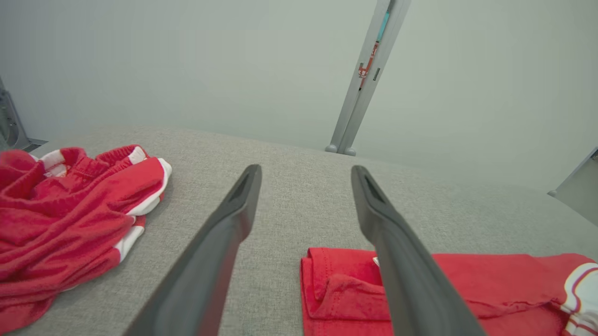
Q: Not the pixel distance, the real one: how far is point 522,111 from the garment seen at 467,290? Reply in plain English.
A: ~80.4 cm
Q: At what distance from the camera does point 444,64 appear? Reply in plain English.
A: 62.9 cm, roughly.
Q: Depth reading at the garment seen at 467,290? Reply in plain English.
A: Somewhere near 21.9 cm.
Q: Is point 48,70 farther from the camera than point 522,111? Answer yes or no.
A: no
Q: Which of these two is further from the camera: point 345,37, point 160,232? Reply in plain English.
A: That's point 345,37.
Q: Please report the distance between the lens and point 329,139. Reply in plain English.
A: Roughly 74.4 cm from the viewpoint.
